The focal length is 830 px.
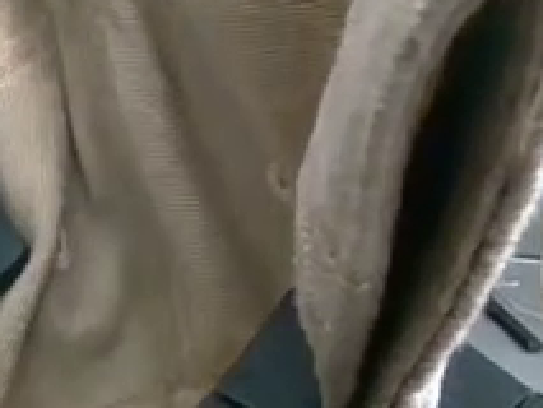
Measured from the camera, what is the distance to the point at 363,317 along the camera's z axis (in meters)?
0.081

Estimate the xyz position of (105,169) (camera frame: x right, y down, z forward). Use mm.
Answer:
(-34, -7, 171)

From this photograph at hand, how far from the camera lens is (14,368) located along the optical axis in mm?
169

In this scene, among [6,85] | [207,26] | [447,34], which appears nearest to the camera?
[447,34]

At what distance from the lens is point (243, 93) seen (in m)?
0.152

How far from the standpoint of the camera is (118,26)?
0.537ft

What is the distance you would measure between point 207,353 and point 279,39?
62mm

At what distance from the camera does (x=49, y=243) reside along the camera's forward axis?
0.558 ft

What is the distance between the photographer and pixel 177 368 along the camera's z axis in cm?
16.6

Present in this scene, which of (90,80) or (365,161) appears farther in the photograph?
(90,80)

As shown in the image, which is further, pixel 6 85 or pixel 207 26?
pixel 6 85

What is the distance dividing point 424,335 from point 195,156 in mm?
93

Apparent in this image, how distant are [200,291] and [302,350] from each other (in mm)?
80

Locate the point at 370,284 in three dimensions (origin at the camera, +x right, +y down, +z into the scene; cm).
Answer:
(1.0, 0.8, 8.1)

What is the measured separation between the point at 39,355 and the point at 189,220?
43 millimetres

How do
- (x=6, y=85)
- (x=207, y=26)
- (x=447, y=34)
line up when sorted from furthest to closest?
(x=6, y=85), (x=207, y=26), (x=447, y=34)

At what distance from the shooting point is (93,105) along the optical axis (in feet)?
0.560

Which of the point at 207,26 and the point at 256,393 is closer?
the point at 256,393

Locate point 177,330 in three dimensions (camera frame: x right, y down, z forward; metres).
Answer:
(-0.019, 0.025, 0.166)

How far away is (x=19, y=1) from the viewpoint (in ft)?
0.580

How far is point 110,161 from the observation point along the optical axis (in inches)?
6.70

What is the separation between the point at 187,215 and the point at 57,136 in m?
0.036

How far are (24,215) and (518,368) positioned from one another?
2.903 m
